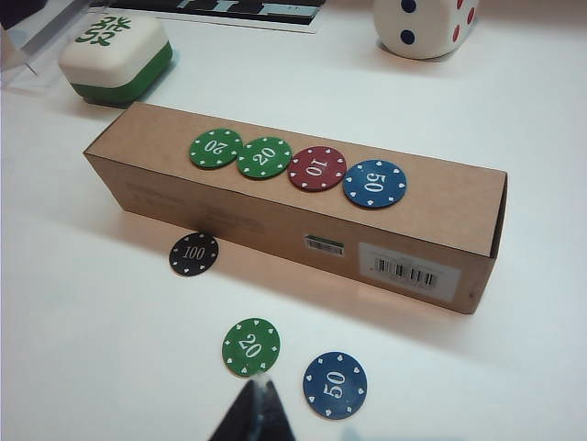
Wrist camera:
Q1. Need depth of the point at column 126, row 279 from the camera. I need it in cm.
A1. Around 32.1 cm.

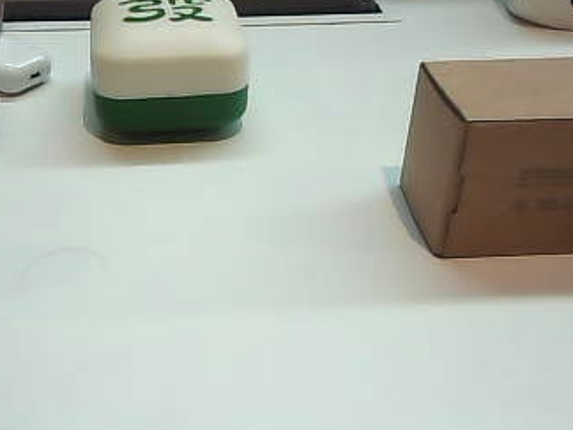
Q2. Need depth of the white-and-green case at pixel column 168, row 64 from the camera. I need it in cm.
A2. Around 41.4 cm.

